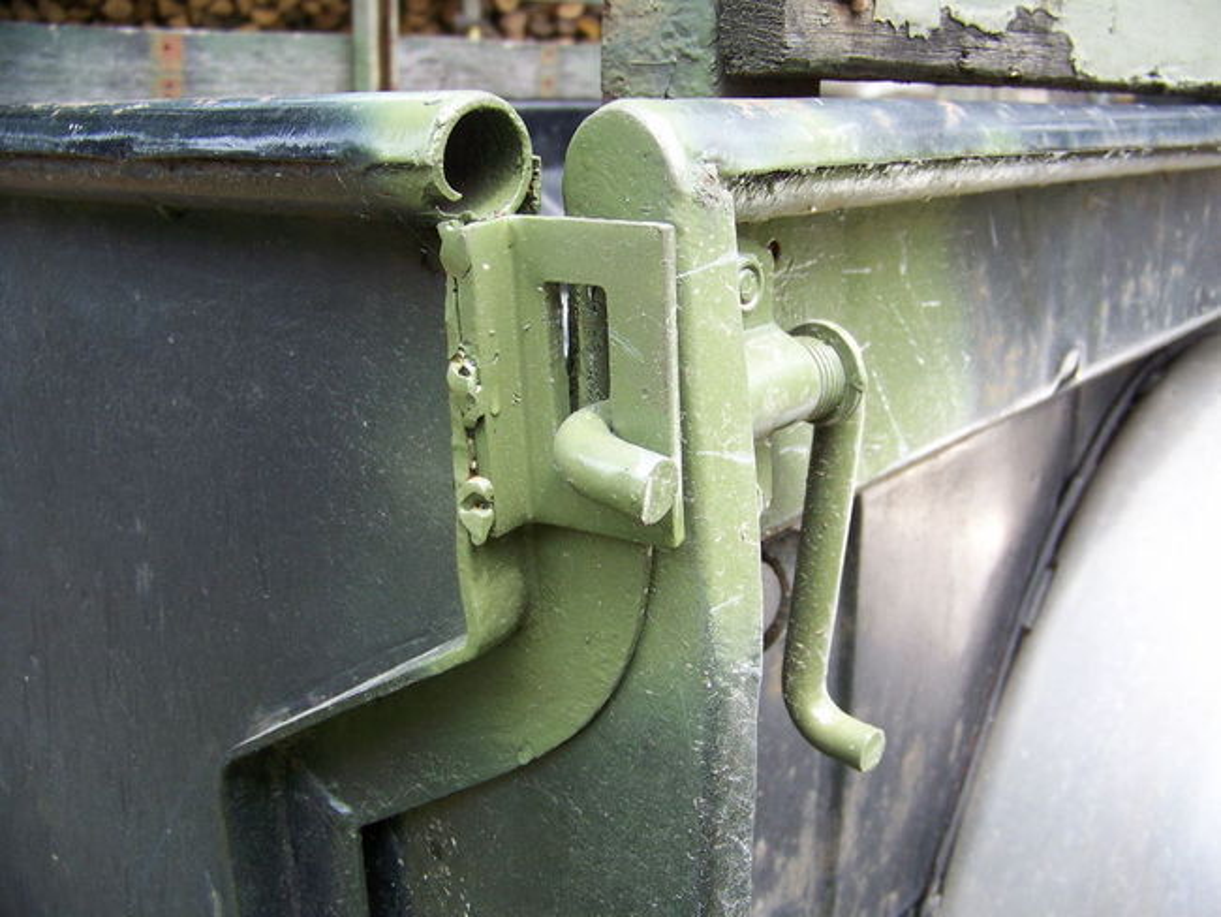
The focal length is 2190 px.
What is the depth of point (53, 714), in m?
0.791
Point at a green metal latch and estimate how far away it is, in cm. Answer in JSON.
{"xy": [836, 442], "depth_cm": 66.8}
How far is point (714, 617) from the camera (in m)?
0.605
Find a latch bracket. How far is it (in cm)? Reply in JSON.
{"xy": [540, 393], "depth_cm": 60.6}
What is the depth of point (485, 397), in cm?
59.7
